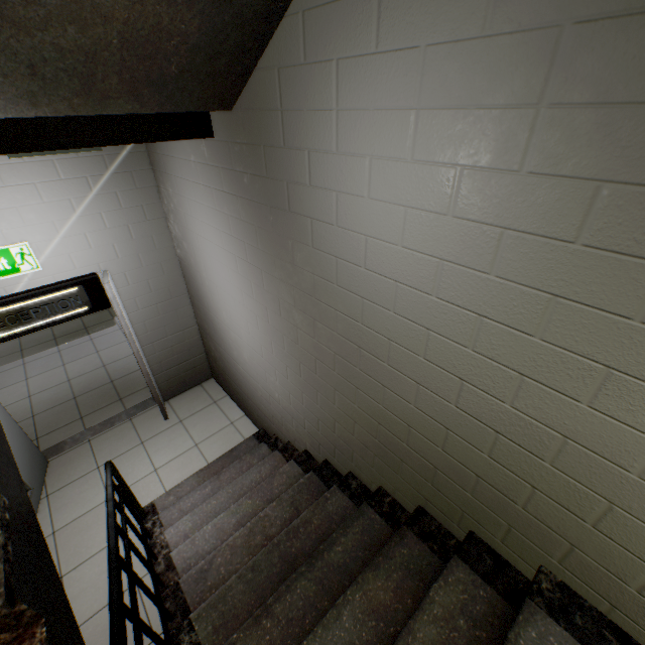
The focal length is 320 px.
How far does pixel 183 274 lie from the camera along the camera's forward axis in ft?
13.3

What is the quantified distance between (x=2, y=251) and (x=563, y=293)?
409 cm

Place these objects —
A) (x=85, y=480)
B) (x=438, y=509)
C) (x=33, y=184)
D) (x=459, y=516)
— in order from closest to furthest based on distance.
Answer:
(x=459, y=516) → (x=438, y=509) → (x=33, y=184) → (x=85, y=480)

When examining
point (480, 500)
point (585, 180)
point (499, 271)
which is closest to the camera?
point (585, 180)

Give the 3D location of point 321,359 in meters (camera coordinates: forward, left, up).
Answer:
(2.27, 0.00, -0.26)

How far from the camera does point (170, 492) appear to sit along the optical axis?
340 cm

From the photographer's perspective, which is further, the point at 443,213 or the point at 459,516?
the point at 459,516

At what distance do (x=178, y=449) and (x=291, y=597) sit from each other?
107 inches

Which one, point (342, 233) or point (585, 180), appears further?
point (342, 233)

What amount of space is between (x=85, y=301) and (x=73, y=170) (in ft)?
14.7

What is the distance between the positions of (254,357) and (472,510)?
2.26 meters

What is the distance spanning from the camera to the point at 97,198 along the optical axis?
3.19m

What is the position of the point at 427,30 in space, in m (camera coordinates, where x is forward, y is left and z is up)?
(0.99, -0.32, 0.90)

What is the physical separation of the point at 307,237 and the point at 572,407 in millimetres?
1432

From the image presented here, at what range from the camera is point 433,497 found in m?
1.91

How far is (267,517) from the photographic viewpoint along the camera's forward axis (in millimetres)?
2504

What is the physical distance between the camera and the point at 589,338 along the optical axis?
3.24 feet

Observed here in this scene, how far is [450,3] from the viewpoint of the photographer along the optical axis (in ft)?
3.03

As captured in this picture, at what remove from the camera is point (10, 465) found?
3.49ft

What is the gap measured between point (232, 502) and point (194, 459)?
1207mm

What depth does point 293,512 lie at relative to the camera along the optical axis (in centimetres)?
253

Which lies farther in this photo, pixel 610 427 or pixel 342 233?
pixel 342 233

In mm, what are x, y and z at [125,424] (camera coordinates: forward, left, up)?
(4355, 2661, -1382)
